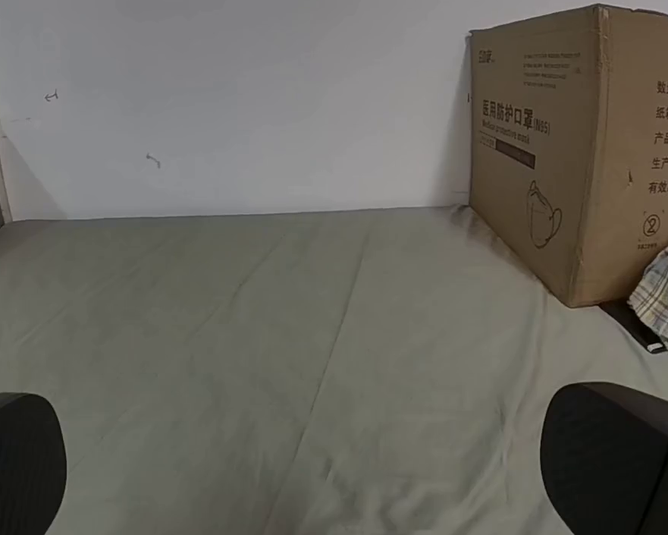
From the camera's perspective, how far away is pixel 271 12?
989 millimetres

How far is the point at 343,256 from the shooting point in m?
0.92

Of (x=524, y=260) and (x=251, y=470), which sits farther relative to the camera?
(x=524, y=260)

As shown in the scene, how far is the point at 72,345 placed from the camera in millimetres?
609

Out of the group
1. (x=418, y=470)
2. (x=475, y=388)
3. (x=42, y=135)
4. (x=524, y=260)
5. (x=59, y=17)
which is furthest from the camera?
(x=42, y=135)

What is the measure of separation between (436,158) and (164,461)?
1030 mm

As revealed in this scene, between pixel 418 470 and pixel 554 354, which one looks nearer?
pixel 418 470

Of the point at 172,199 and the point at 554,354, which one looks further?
the point at 172,199

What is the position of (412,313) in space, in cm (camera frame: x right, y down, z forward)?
(13.0, 7.7, 70.8)

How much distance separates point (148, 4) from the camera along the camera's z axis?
96.1 centimetres

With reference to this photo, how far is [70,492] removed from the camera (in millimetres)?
369

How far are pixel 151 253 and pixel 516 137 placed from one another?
2.847 feet

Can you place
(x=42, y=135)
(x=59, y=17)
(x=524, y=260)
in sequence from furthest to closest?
(x=42, y=135), (x=59, y=17), (x=524, y=260)

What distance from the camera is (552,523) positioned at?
13.47 inches

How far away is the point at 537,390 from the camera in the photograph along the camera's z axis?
0.51 m

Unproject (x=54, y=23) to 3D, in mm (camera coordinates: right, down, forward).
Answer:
(-845, -692, 962)

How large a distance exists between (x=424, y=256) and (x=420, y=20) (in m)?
0.64

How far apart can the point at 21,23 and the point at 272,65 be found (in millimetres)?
845

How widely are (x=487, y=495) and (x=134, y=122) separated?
1211mm

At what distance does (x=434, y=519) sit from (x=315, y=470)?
13.1cm

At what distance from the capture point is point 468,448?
0.44 m

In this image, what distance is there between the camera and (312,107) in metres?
1.11

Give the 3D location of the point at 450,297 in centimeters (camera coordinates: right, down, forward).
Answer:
(20.4, 5.7, 74.6)
